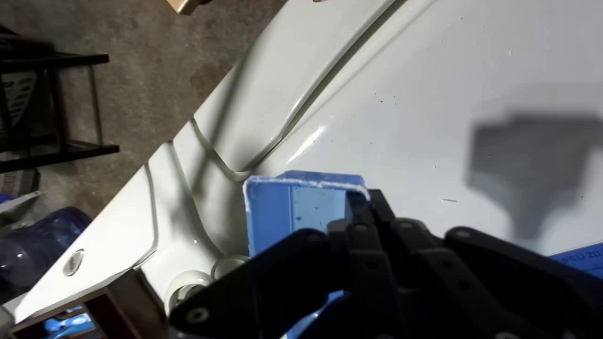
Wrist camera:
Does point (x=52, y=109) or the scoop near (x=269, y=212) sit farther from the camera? point (x=52, y=109)
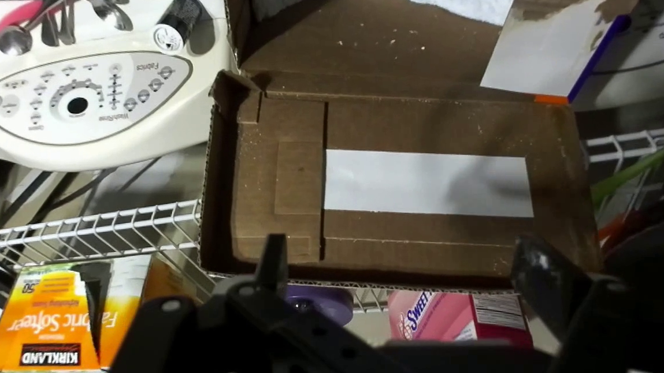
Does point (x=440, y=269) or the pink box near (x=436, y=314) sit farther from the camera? pink box near (x=436, y=314)
